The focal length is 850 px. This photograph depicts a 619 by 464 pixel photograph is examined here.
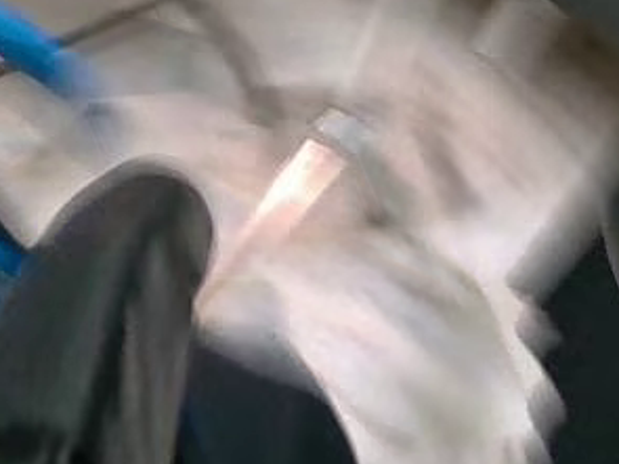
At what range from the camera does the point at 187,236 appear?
9.3 cm

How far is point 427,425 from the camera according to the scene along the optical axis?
40.20 inches

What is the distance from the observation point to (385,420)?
1.006 m

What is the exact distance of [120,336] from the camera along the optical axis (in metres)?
0.067
